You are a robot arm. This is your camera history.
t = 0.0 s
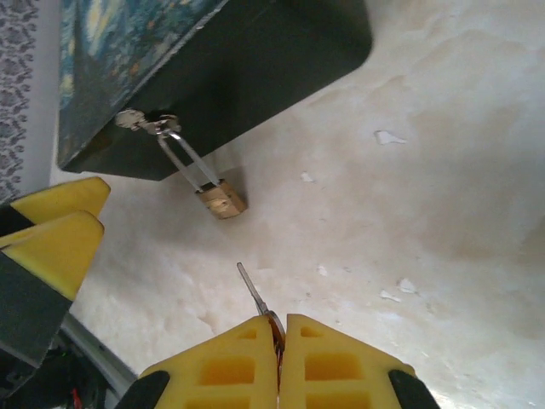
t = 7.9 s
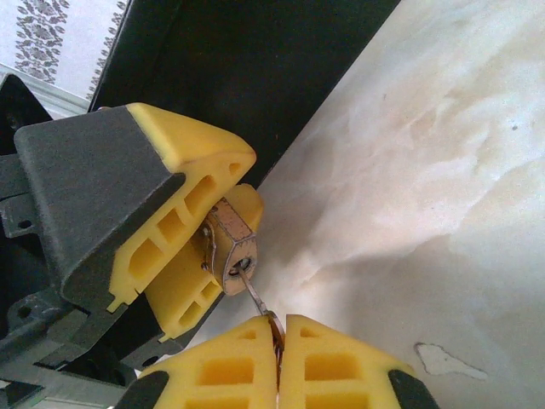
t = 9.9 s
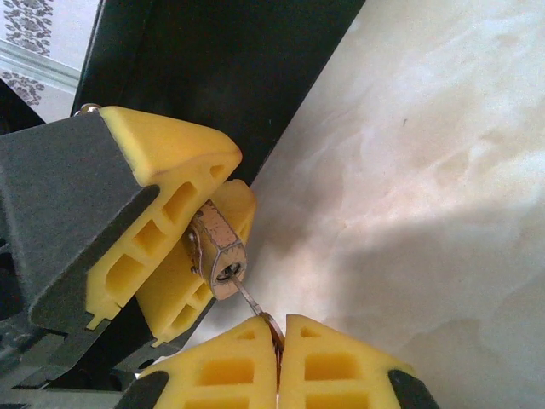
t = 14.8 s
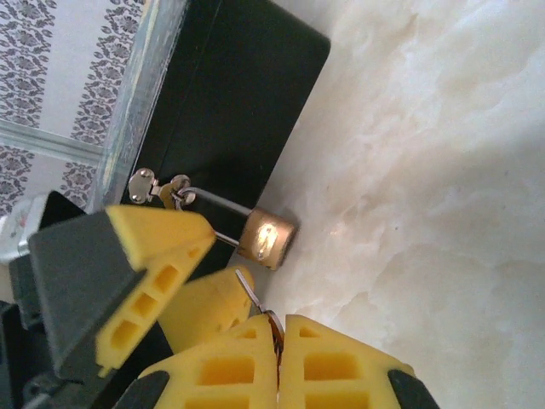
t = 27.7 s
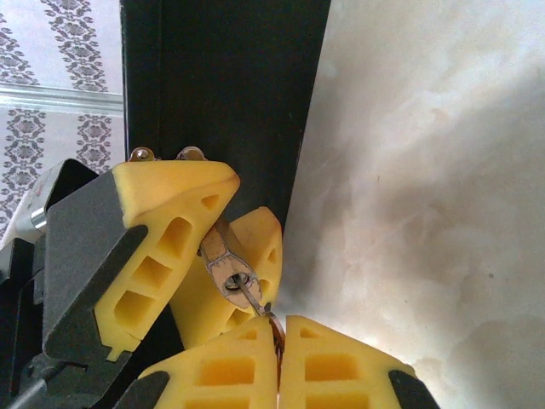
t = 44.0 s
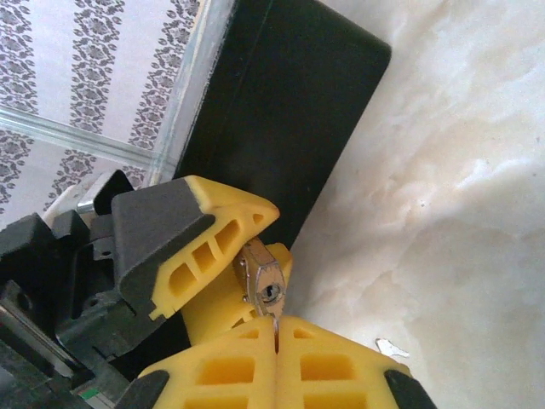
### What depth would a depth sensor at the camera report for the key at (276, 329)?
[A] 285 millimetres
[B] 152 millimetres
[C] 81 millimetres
[C]

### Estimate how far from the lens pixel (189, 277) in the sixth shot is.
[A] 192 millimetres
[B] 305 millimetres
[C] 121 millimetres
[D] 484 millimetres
[C]

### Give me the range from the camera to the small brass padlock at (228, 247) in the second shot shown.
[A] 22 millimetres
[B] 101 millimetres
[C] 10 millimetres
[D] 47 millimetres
[B]

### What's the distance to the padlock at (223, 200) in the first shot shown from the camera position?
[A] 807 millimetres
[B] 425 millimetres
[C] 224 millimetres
[C]

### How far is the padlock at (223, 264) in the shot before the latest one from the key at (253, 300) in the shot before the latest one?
21 millimetres

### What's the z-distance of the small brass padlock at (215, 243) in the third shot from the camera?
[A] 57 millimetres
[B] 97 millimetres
[B]

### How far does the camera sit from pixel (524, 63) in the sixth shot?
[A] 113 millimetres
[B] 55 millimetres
[A]

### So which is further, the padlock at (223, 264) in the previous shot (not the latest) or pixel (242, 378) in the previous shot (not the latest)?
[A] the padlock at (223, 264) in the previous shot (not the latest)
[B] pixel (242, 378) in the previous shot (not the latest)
[A]

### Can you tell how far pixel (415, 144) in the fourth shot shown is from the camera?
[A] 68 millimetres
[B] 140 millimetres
[B]

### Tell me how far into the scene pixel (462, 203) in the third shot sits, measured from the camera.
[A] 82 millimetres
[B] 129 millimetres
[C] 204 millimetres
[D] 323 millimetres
[A]

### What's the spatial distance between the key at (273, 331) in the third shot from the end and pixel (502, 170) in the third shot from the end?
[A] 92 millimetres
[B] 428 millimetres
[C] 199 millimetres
[A]

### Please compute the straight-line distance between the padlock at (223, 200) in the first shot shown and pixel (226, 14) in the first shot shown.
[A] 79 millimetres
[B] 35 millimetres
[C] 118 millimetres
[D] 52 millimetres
[C]

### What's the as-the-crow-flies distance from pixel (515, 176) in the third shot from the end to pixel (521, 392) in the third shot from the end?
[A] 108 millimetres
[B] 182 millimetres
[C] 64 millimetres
[C]

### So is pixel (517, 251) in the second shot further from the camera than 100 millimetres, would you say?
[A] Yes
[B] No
[B]

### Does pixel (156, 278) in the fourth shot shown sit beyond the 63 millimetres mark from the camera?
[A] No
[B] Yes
[B]

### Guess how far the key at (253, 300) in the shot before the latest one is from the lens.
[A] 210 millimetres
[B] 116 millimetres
[B]

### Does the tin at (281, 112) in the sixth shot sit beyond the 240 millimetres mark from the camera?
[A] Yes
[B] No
[B]

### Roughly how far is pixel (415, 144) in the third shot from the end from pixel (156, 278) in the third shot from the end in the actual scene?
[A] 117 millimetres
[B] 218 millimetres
[A]

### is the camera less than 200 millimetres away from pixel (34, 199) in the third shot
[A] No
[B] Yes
[B]

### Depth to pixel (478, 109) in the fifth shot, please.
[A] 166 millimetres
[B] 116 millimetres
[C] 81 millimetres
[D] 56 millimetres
[C]

